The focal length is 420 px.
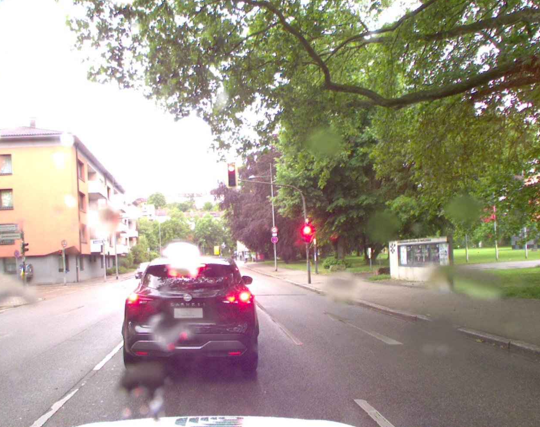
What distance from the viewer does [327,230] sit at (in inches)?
1371

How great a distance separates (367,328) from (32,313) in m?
11.1

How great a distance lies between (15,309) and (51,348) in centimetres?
985

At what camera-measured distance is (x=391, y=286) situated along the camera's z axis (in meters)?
17.8

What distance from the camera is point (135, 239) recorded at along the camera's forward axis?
70.7 metres

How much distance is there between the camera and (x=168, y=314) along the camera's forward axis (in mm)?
5003

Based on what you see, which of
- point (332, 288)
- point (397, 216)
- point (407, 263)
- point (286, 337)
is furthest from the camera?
point (397, 216)

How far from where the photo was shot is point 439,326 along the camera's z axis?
9525 mm

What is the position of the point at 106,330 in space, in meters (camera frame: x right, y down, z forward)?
(-3.71, 2.59, 8.84)

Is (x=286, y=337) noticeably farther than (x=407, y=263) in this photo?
No

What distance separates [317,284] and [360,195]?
13.0 meters

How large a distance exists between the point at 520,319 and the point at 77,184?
108 feet

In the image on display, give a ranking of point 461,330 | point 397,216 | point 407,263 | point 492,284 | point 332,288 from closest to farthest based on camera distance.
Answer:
point 461,330, point 492,284, point 332,288, point 407,263, point 397,216

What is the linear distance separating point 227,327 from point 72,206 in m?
31.1

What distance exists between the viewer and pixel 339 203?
1305 inches

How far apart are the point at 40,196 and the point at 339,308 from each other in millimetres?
28022

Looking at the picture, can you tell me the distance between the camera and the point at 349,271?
30.3m

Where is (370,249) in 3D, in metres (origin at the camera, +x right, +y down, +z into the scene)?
(8.51, 3.24, 38.82)

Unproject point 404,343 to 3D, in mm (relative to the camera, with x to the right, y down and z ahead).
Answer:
(2298, 2275, 7694)

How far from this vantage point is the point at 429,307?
11489mm

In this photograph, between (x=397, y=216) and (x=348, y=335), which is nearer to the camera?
(x=348, y=335)

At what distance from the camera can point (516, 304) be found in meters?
10.9

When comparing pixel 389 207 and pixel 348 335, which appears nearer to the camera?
pixel 348 335
